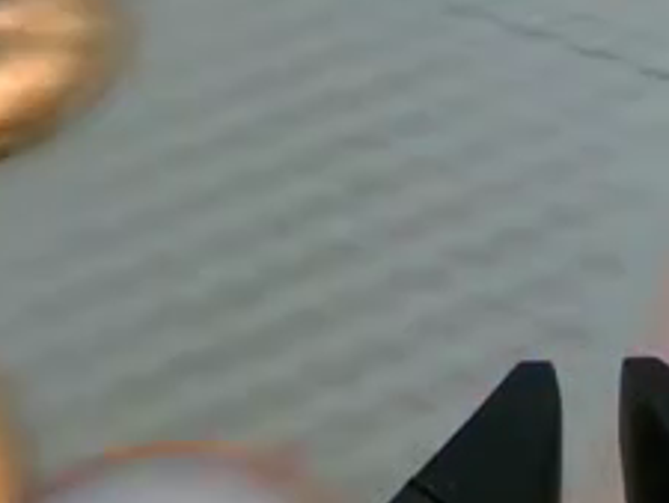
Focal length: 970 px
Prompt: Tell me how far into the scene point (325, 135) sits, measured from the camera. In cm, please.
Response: 20.6 cm

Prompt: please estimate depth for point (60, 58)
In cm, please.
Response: 21.4 cm

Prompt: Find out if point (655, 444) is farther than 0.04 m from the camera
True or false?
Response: true

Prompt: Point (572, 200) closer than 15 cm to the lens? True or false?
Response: false

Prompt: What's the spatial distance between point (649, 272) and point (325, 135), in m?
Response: 0.073 m

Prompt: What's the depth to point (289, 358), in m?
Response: 0.186 m

